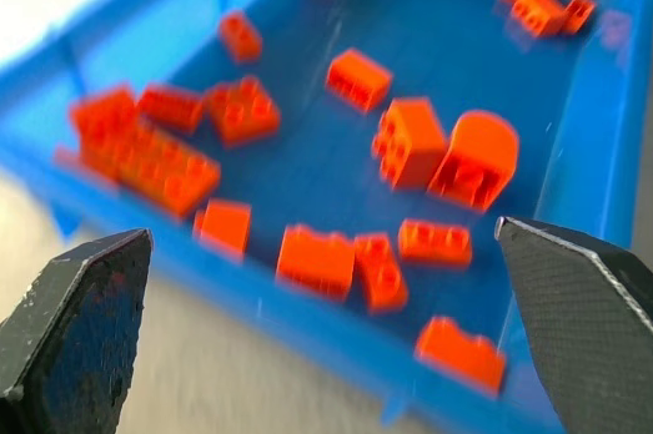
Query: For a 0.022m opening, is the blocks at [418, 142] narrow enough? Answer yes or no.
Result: no
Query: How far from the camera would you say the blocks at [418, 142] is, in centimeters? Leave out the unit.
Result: 21.8
